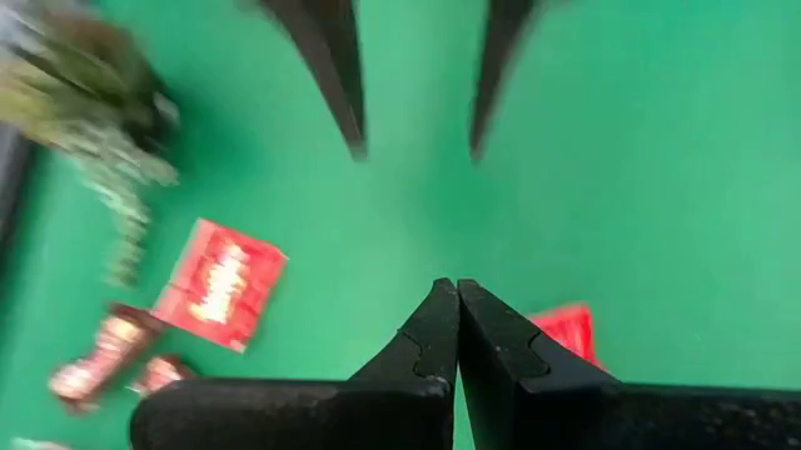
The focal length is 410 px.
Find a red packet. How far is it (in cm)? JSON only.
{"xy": [227, 274], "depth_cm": 31.8}
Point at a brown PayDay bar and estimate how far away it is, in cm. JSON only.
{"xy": [132, 329], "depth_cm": 30.2}
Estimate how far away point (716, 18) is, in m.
0.319
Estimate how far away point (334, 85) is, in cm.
17.0
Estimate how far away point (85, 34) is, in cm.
26.9
